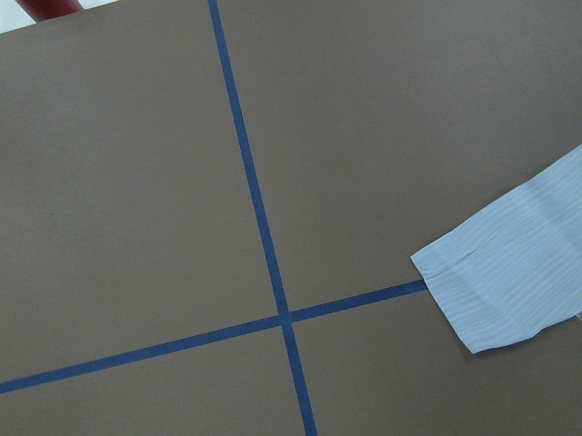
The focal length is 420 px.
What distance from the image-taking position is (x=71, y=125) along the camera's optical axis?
0.457 m

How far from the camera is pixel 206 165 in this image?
1.427ft

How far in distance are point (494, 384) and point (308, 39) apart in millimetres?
387

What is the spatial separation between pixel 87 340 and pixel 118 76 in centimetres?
28.1

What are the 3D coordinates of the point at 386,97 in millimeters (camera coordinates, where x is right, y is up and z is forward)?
(98, 127, 437)

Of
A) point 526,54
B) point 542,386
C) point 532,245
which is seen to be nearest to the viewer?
point 542,386

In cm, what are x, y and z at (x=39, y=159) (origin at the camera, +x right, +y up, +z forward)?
(-26.9, 6.5, 45.1)

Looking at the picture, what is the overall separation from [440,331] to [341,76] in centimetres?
27.3

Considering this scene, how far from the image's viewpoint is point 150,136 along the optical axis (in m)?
0.447

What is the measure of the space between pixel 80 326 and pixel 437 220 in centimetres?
35.8

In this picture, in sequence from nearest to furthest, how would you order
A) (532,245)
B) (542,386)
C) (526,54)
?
(542,386) < (532,245) < (526,54)

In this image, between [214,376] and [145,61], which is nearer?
[214,376]

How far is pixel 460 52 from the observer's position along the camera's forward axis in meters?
0.443

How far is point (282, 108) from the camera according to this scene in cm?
44.3

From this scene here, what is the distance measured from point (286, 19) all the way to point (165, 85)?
0.502ft

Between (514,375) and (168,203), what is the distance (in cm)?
35.8

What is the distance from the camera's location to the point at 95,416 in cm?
38.7

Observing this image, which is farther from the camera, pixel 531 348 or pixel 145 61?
pixel 145 61

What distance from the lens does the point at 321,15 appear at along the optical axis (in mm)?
466

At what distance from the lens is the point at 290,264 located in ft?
1.328

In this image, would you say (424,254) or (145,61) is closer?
(424,254)

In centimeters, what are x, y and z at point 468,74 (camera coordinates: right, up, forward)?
(18.3, 15.2, 43.7)

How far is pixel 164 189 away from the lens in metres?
0.432
